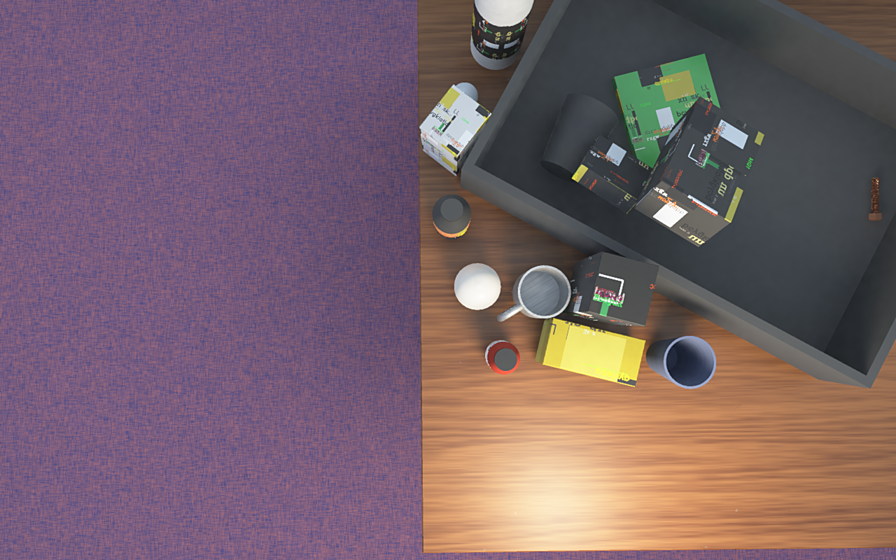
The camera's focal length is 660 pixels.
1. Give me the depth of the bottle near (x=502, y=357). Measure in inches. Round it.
Looks like 34 inches.
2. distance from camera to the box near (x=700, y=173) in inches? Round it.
31 inches from the camera.
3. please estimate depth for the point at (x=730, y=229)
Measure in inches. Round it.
Its depth is about 38 inches.
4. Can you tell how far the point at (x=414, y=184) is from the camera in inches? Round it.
That's 70 inches.
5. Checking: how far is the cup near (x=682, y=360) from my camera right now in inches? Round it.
The cup near (x=682, y=360) sits about 37 inches away.
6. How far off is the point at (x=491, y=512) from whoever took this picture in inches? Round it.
Approximately 38 inches.
